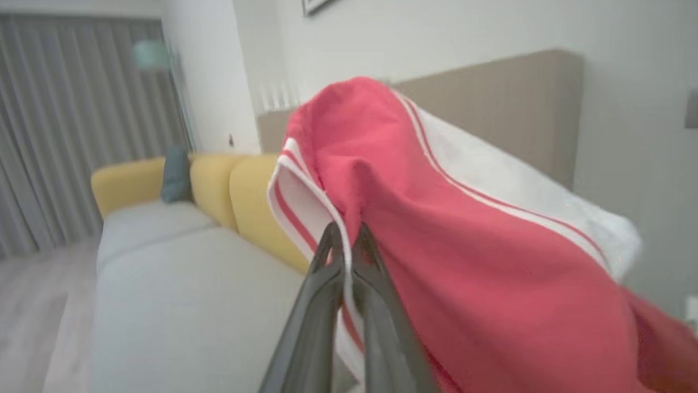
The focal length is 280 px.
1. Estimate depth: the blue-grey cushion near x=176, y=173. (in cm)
203.5 centimetres
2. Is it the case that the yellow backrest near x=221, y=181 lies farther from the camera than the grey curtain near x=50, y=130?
no
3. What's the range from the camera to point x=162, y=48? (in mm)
2516 millimetres
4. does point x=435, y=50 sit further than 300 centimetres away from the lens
no
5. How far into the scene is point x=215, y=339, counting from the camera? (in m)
0.591 metres
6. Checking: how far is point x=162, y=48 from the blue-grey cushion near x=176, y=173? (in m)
1.368 metres
